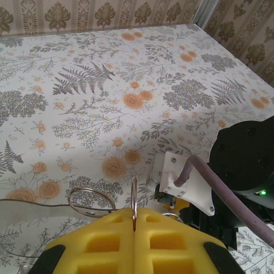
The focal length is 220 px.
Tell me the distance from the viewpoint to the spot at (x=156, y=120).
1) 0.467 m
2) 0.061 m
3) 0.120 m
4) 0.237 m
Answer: 1
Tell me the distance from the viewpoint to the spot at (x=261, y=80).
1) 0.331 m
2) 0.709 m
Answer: 2
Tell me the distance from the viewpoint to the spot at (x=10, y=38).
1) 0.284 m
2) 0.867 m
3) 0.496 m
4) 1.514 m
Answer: 3
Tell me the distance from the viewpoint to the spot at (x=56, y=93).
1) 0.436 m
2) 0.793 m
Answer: 1
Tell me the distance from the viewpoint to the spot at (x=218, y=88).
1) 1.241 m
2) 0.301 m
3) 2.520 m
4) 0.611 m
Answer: 4
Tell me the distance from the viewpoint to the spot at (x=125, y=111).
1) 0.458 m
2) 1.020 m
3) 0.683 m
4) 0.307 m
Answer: 1
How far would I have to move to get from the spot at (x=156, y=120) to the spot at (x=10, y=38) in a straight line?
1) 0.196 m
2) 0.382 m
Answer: 2
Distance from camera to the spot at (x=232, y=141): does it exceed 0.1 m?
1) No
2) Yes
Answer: 2
